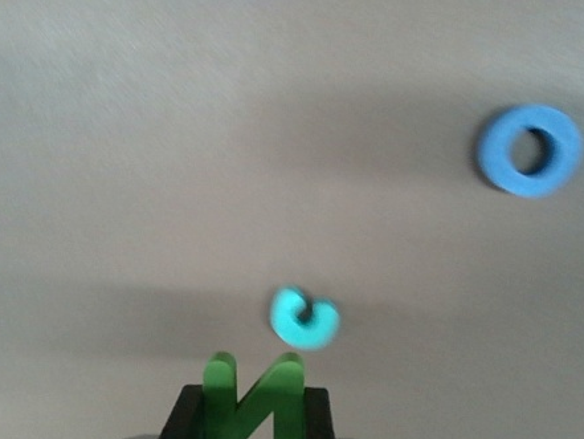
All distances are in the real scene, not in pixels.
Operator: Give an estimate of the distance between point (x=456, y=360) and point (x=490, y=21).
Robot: About 5.2 inches
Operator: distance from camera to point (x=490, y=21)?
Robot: About 7.2 inches
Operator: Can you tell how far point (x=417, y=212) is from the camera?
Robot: About 7.9 inches
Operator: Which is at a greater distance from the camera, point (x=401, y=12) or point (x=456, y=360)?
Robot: Point (x=456, y=360)
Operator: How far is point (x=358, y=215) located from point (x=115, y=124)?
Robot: About 3.9 inches
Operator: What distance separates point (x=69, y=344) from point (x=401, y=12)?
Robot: About 7.4 inches
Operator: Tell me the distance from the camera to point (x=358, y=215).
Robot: About 7.9 inches
